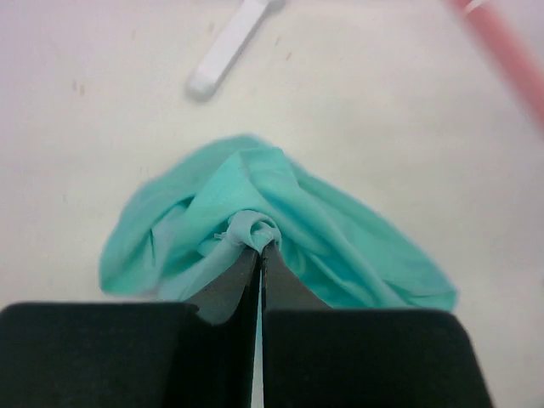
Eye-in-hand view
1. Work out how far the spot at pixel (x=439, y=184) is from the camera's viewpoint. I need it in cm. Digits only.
44.0
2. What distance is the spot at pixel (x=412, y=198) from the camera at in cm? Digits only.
43.1
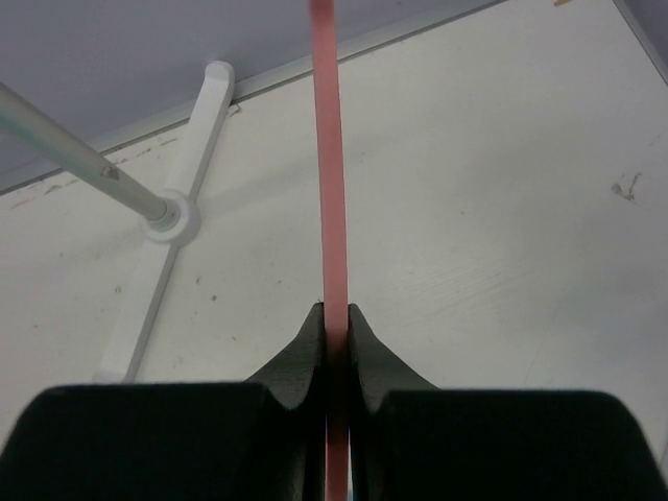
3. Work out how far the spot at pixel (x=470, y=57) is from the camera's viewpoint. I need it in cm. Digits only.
47.0
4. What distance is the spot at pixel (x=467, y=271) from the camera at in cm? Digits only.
41.7
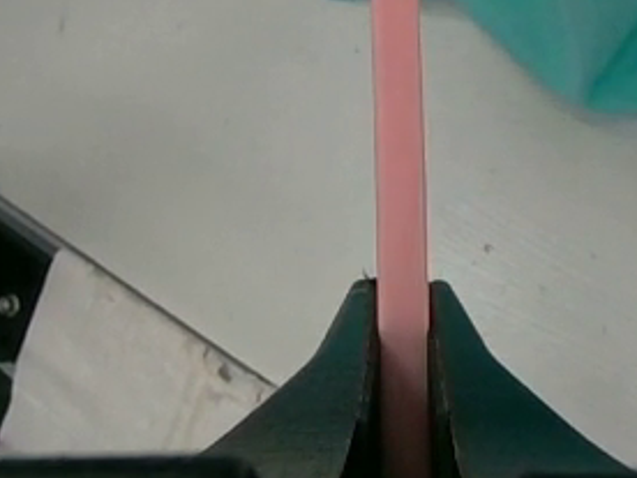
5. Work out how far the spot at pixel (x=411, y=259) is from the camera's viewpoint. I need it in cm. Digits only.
12.1
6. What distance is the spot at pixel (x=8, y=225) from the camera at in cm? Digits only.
59.1
